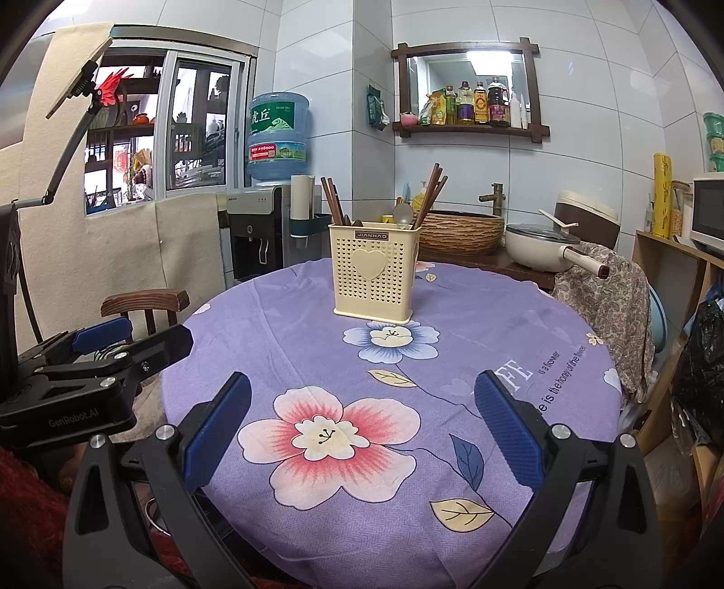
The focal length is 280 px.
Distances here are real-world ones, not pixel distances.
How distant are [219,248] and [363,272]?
3.108 feet

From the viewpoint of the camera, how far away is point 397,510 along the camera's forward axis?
15.3cm

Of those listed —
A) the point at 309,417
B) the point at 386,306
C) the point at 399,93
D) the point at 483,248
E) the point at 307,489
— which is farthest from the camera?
the point at 399,93

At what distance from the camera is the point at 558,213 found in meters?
0.876

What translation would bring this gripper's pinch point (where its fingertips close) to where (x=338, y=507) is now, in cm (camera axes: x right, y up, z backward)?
(-1.8, -12.0, -2.9)

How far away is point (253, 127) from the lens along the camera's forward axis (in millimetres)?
934

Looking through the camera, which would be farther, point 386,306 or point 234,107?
point 234,107

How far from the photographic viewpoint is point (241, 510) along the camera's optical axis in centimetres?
14.6

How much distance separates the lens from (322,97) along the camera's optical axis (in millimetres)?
1005

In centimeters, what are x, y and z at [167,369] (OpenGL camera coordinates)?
(-26.6, -10.7, -30.3)

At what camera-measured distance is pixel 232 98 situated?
3.213 feet

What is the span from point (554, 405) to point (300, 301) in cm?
45.9

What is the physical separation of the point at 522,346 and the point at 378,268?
0.253 metres

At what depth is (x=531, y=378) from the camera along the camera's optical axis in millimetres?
287

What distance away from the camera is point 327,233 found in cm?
120.7

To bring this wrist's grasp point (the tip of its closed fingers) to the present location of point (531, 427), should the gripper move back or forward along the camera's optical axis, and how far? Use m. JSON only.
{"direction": "back", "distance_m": 0.062}

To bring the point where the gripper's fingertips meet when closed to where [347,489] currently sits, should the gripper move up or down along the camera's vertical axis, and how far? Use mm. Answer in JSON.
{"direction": "down", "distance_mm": 114}

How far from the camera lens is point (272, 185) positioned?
3.115ft

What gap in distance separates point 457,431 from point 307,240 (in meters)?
1.012

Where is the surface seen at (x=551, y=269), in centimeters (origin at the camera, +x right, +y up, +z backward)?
(60.2, 7.2, -73.1)

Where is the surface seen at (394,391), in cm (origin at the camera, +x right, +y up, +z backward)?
(3.6, -11.0, -29.5)

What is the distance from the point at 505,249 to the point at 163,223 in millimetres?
1403

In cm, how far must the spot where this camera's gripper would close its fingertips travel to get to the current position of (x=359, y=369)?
21.5

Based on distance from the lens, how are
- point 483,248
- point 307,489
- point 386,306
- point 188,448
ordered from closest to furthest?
point 188,448 < point 307,489 < point 386,306 < point 483,248

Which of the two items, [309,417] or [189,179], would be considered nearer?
[309,417]

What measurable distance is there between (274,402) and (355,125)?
3.592 ft

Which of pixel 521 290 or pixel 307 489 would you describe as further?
pixel 521 290
